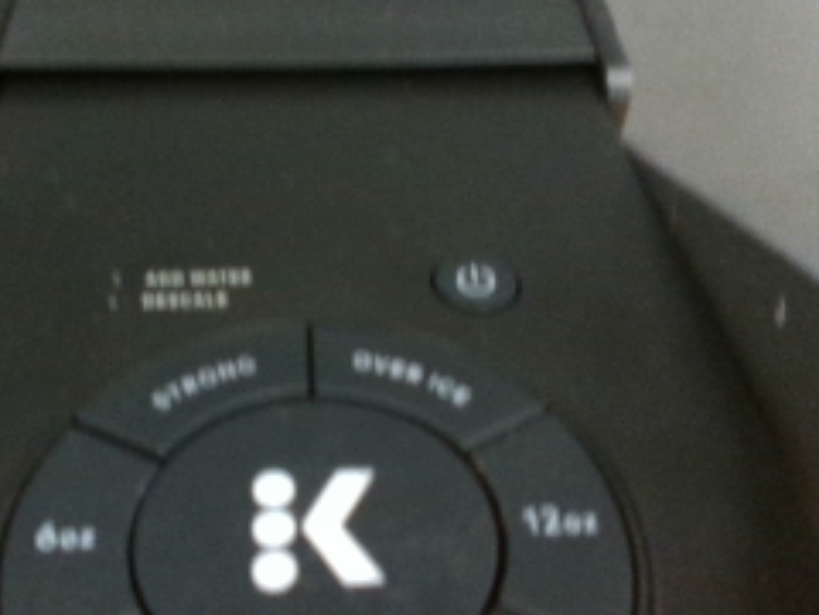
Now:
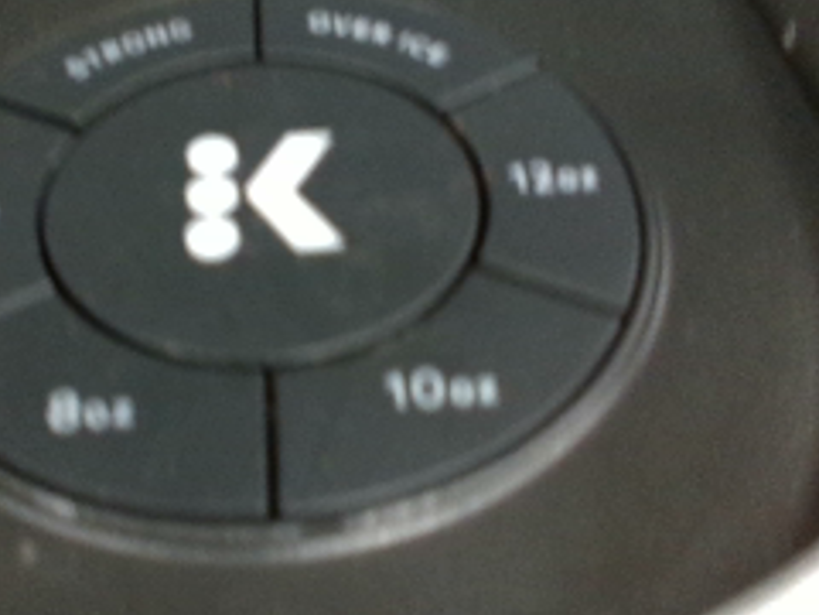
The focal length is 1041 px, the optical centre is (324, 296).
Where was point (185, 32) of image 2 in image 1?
[251, 367]
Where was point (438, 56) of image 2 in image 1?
[462, 397]
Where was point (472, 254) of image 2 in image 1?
[492, 595]
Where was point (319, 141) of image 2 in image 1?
[362, 478]
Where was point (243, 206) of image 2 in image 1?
[300, 540]
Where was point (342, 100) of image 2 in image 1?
[382, 438]
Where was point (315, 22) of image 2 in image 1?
[359, 360]
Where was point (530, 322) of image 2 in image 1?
out of view
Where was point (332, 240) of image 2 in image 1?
[374, 576]
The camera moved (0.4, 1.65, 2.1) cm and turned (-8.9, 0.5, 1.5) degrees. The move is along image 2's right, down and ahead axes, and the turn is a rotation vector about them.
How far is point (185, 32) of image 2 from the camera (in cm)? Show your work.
Match in image 1: (251, 367)
Lens distortion: small
Without the rotation = (251, 367) rotated by (8.9, -0.5, -1.5) degrees = (242, 207)
Shift in y = 207 - 32 = 175 px
Pixels from centre = 207 - 296 = -89 px
Depth = (focal length * move down - pixels from centre * move ahead) / shift = (1041 * 1.65 - (-89) * 2.1) / 175 = (1717.65 - (-186.9)) / 175 = 1904.55 / 175 = 10.9 cm
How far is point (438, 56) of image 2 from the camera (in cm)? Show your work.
Match in image 1: (462, 397)
Lens distortion: small
Without the rotation = (462, 397) rotated by (8.9, -0.5, -1.5) degrees = (453, 231)
Shift in y = 231 - 56 = 175 px
Pixels from centre = 231 - 296 = -65 px
Depth = (focal length * move down - pixels from centre * move ahead) / shift = (1041 * 1.65 - (-65) * 2.1) / 175 = (1717.65 - (-136.5)) / 175 = 1854.15 / 175 = 10.6 cm
